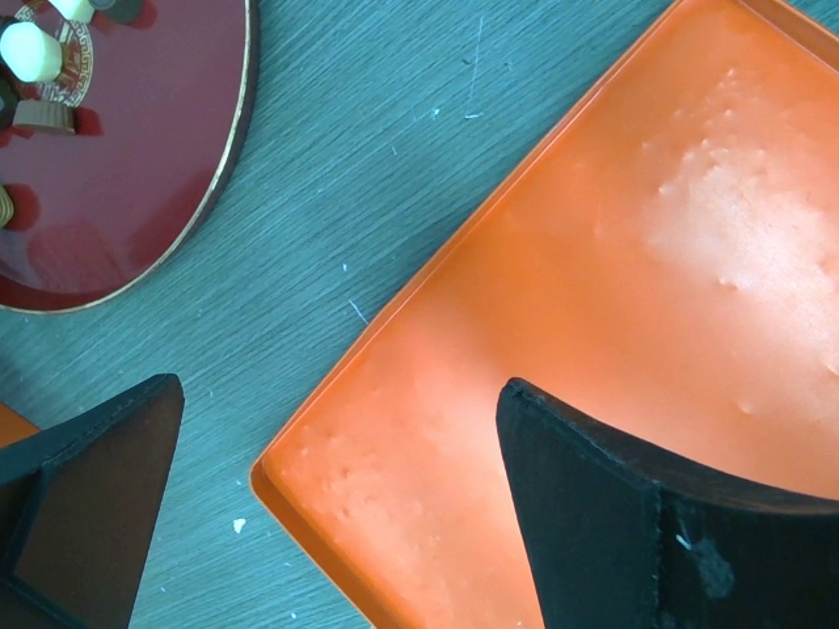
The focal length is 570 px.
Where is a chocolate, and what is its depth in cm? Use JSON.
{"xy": [45, 117], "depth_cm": 31.5}
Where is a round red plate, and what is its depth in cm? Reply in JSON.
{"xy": [114, 189], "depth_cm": 33.4}
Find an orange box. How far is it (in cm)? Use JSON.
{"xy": [670, 275], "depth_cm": 24.4}
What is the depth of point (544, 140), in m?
0.25
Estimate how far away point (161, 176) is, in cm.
32.1
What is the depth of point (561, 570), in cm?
10.6
